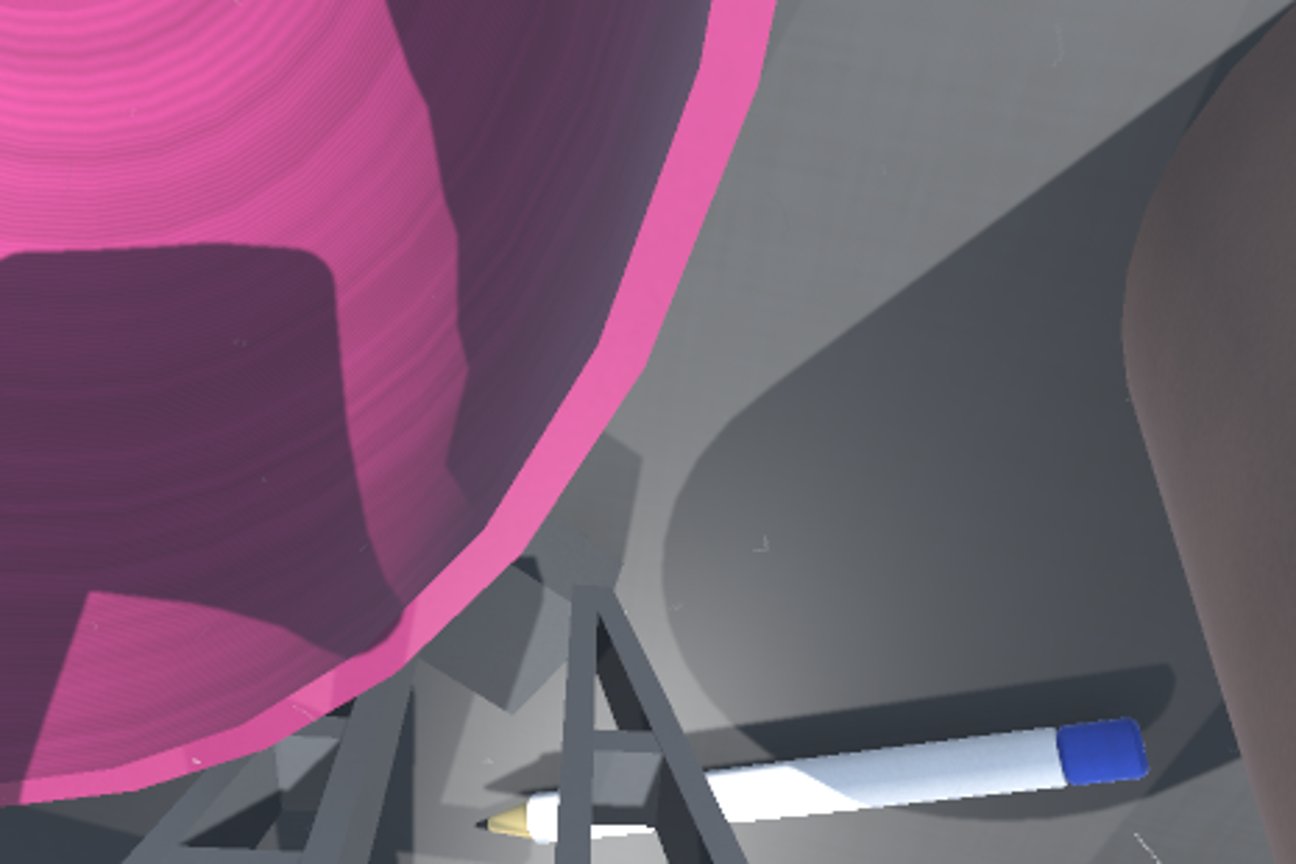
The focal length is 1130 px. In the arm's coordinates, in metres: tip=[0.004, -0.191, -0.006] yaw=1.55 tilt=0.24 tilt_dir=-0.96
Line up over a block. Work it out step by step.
Block: pixel (522, 617)
Where the gripper would land: (572, 439)
Gap right in the picture: about -0.004 m
Gap up in the picture: about -0.023 m
Picture right, in the arm's axes = (cos(yaw), sin(yaw)) = (cos(1.55), sin(1.55)) = (0.021, 1.000)
Picture up, in the arm's axes = (-sin(yaw), cos(yaw)) = (-1.000, 0.021)
Move = gap right * picture right + gap up * picture up = -0.004 * (0.021, 1.000) + (-0.023) * (-1.000, 0.021) = (0.023, -0.004) m
New position = tip + move = (0.004, -0.191) + (0.023, -0.004) = (0.027, -0.195) m
Distance to move = sqrt(0.023^2 + (-0.004)^2) = 0.023 m
Lined up before moving (within 0.02 m)? 0.023 >= 0.02, so no
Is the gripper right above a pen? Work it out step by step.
Pen: pixel (890, 776)
Where the gripper would land: (572, 439)
Gap right in the picture: about 0.056 m
Gap up in the picture: about -0.050 m
Picture right, in the arm's axes = (cos(yaw), sin(yaw)) = (cos(1.55), sin(1.55)) = (0.021, 1.000)
Picture up, in the arm's axes = (-sin(yaw), cos(yaw)) = (-1.000, 0.021)
Move = gap right * picture right + gap up * picture up = 0.056 * (0.021, 1.000) + (-0.050) * (-1.000, 0.021) = (0.051, 0.055) m
New position = tip + move = (0.004, -0.191) + (0.051, 0.055) = (0.055, -0.136) m
Distance to move = sqrt(0.051^2 + 0.055^2) = 0.075 m
Lined up (within 0.02 m)? 0.075 >= 0.02, so no
